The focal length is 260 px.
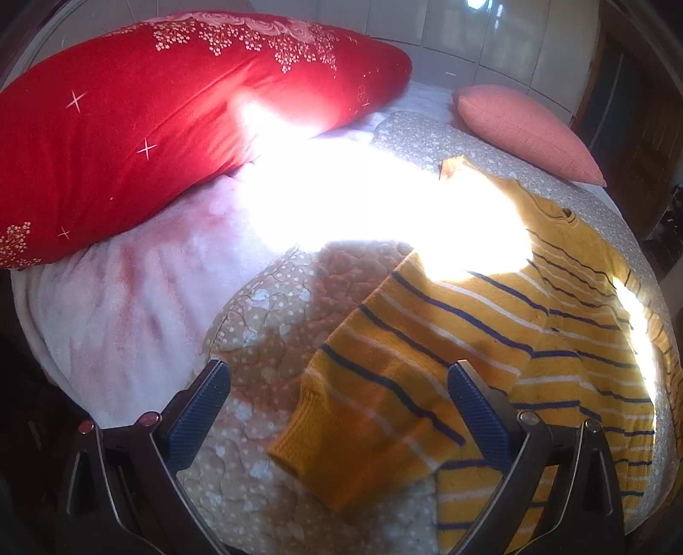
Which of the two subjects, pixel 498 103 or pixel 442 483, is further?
pixel 498 103

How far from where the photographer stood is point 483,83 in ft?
4.114

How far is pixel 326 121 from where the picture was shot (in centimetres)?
33.0

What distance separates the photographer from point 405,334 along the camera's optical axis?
16.9 cm

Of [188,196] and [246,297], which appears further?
[188,196]

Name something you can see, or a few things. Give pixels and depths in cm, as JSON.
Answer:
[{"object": "large red pillow", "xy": [171, 111], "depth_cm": 16.3}, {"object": "yellow sweater", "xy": [555, 342], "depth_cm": 14.8}, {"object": "pink pillow", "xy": [525, 128], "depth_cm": 37.8}]

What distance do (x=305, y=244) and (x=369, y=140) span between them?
10.40 inches

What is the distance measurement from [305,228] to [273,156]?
0.517ft

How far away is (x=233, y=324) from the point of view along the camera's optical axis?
0.169m

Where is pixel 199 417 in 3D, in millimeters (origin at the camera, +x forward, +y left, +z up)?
(75, 50, -47)

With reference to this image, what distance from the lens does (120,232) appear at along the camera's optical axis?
226mm

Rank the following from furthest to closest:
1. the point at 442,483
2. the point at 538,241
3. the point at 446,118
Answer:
1. the point at 446,118
2. the point at 538,241
3. the point at 442,483

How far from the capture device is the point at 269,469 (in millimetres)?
116

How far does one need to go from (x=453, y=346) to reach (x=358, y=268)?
9.6 centimetres

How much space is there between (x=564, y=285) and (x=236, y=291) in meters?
0.346

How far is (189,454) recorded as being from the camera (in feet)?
0.209

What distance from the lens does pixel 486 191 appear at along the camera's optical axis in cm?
32.8

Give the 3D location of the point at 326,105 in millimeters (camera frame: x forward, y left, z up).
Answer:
(298, 18, 246)
